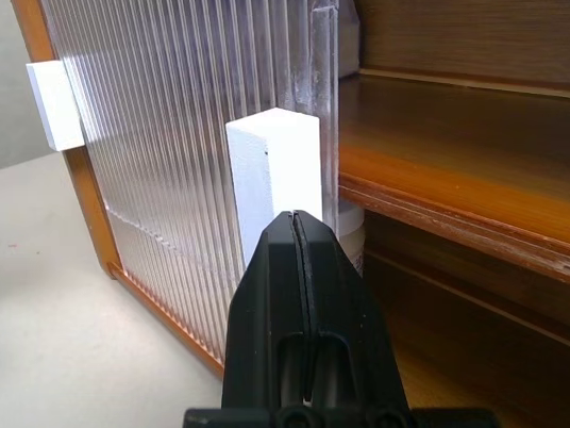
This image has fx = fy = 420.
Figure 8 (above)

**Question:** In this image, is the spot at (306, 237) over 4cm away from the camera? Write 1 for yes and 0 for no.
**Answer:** 1

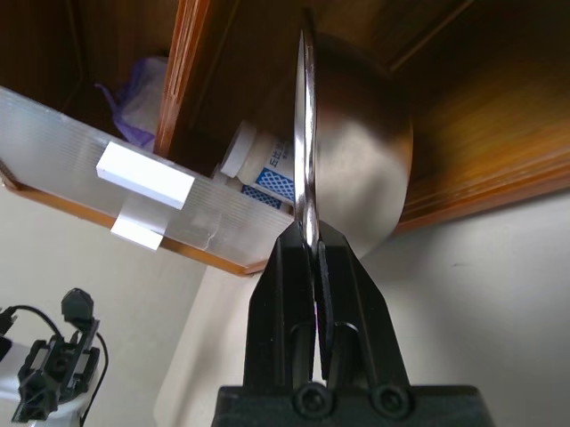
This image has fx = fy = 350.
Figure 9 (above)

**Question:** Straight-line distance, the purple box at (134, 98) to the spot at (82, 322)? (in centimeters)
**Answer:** ~23.6cm

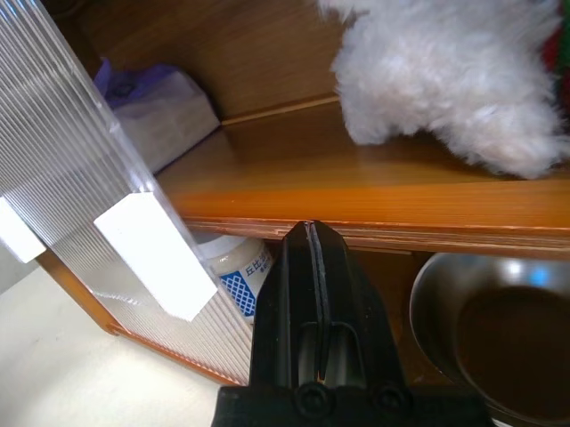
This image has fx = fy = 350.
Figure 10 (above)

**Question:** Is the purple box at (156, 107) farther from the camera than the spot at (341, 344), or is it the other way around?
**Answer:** The purple box at (156, 107)

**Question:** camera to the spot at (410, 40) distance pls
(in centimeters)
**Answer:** ~13.6cm

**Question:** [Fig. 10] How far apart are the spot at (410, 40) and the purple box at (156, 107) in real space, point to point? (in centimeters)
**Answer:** ~23.4cm

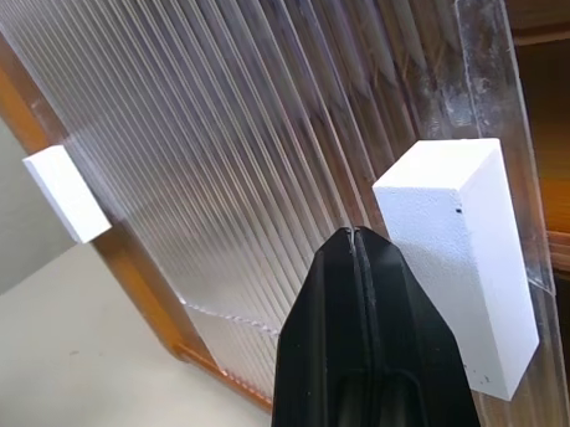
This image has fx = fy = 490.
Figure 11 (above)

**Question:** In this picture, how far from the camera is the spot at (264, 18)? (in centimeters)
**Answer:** ~12.7cm

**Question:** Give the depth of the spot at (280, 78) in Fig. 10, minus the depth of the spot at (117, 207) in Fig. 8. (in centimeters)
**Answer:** 4.4cm

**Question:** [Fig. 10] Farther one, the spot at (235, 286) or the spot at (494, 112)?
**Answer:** The spot at (235, 286)

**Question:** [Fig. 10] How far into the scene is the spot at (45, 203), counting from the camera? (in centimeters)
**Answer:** ~24.1cm

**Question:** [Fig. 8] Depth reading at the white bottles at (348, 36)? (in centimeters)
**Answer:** ~30.2cm

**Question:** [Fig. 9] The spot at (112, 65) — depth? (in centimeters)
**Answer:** ~43.2cm

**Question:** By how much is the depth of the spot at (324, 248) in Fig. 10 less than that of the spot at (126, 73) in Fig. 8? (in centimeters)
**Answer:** 11.1cm

